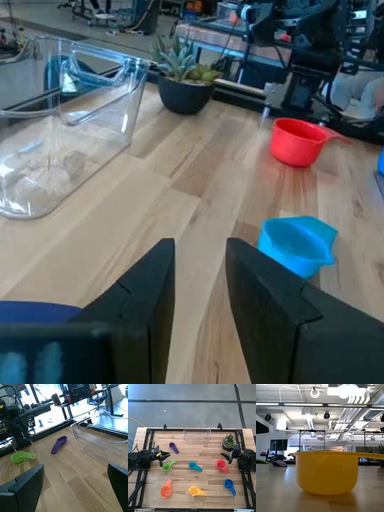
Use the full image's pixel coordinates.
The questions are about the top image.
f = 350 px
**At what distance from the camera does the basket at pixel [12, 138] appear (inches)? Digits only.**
10.1

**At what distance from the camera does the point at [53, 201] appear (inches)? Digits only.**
13.1

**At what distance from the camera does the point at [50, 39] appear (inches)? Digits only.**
19.2

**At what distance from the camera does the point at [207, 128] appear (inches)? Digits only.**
22.7

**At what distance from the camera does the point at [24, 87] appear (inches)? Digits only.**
18.9

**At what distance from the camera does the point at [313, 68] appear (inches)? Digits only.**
25.5

